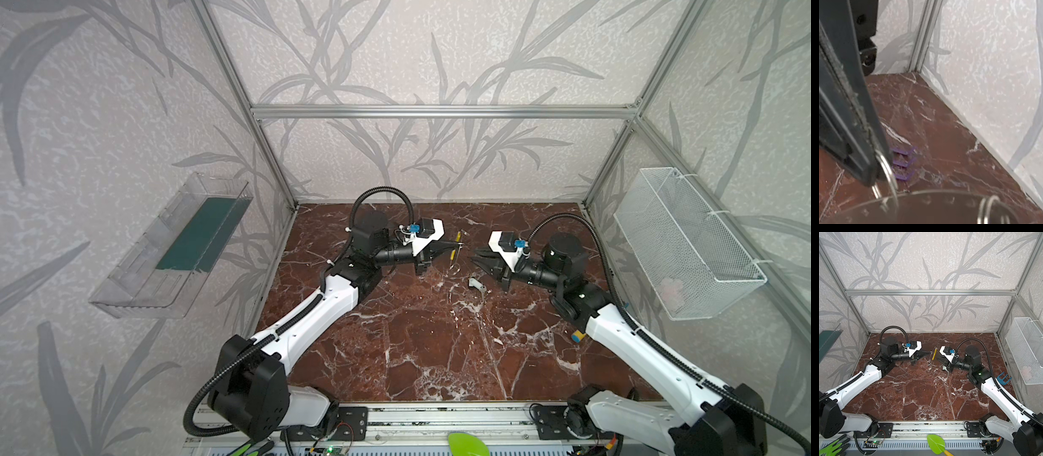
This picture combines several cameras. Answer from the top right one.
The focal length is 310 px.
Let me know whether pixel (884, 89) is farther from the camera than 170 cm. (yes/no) no
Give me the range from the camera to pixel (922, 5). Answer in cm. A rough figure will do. 85 cm
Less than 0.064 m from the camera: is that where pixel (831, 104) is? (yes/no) no
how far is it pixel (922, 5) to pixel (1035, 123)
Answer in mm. 414 mm
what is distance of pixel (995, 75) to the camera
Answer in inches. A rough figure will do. 29 in
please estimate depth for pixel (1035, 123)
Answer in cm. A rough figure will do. 66 cm
